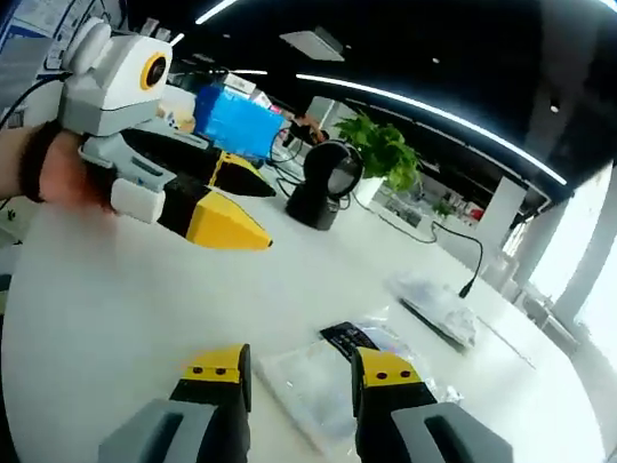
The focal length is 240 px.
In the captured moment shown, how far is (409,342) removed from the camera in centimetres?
20.9

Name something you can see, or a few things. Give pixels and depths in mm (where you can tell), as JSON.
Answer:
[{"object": "white table", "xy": [91, 293]}, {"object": "green plant", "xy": [383, 144], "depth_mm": 755}, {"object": "blue box", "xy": [234, 121], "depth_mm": 537}, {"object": "black dome scanner", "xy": [320, 184], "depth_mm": 353}, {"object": "black label", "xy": [345, 335], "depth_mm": 176}]

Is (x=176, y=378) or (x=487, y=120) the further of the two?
(x=487, y=120)

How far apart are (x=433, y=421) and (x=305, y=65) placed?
5610 mm

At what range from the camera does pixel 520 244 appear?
3.94 meters

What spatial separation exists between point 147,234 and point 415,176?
32.78 inches

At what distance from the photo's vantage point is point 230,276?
18.6 centimetres

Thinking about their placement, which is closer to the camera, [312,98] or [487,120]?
[487,120]

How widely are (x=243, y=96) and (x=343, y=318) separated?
1.777ft

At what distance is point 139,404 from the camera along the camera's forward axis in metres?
0.07

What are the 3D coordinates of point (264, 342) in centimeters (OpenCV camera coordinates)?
(-2.8, 7.1, 14.2)

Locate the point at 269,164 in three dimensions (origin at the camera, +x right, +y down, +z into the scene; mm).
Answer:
(-114, -195, 678)

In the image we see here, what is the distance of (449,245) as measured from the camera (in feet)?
3.33

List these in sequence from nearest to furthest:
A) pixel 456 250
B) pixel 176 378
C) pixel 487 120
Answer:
pixel 176 378 < pixel 456 250 < pixel 487 120

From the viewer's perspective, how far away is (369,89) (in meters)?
3.96

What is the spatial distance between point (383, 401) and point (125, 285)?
15.5 cm

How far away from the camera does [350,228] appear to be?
0.48 meters

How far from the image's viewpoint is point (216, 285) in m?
0.17
